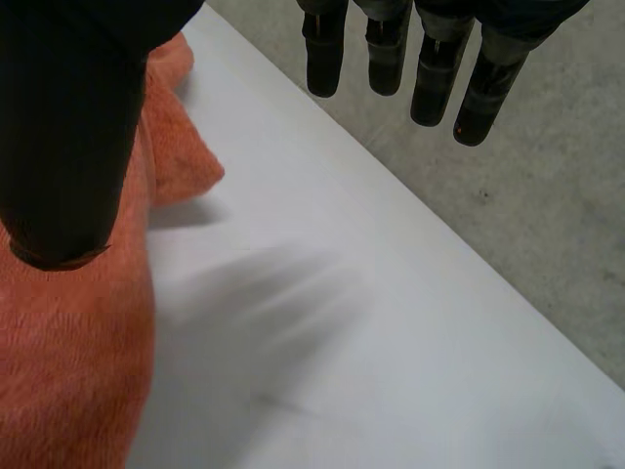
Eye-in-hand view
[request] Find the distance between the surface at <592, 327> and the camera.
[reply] 22.2 inches
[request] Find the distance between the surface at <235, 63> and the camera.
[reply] 25.1 inches
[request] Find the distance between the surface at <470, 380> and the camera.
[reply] 13.6 inches
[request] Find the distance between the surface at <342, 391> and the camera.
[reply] 10.0 inches
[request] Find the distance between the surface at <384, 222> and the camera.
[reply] 19.4 inches
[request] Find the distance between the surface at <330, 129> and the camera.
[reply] 26.2 inches
